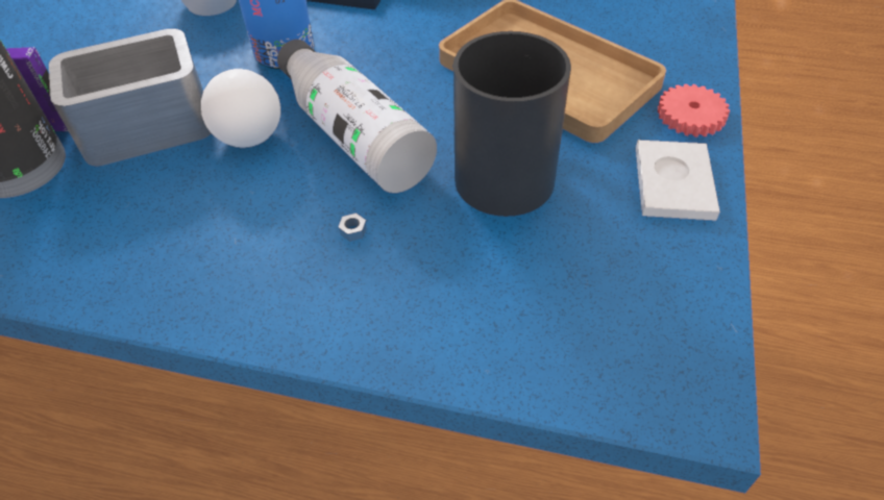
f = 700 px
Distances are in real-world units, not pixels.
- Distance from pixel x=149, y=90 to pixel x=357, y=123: 15 cm
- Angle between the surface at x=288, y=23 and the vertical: 0 degrees
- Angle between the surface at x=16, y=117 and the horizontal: 90 degrees
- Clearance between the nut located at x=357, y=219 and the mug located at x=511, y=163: 7 cm
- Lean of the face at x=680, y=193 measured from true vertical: 90 degrees
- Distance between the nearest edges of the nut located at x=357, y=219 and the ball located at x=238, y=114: 10 cm
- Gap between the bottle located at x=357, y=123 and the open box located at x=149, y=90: 6 cm
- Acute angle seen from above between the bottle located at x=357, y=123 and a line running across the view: 53 degrees
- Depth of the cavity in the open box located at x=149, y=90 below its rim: 5 cm
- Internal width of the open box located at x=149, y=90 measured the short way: 5 cm
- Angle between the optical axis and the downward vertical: 40 degrees
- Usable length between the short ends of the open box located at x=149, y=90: 8 cm
